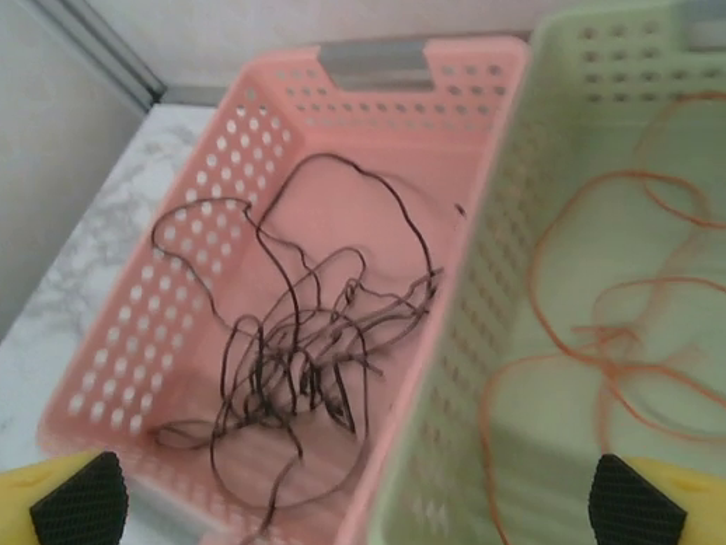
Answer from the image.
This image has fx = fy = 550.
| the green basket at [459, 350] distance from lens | 26 cm |
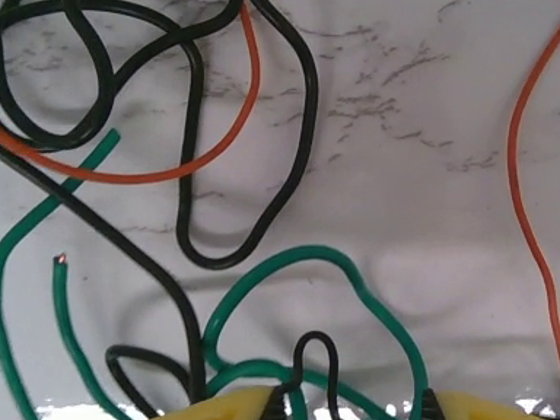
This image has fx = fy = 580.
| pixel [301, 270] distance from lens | 13 cm |
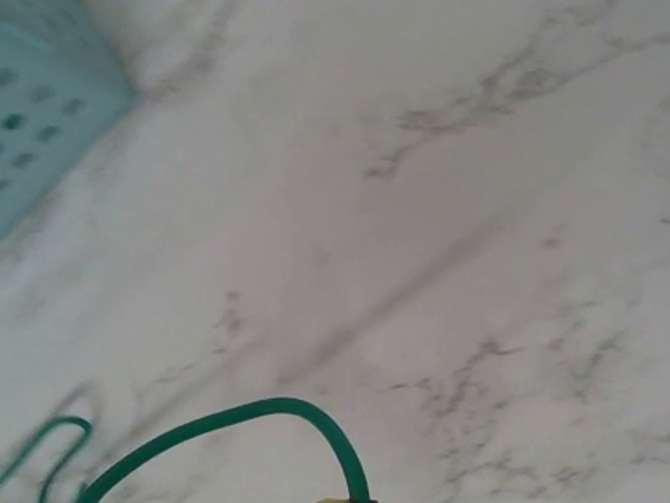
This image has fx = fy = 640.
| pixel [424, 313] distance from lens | 20 cm |
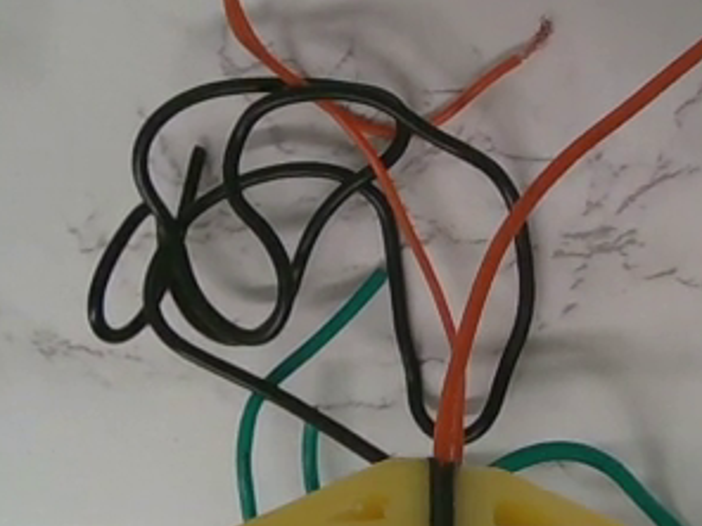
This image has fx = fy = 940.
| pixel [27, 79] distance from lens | 21 cm |
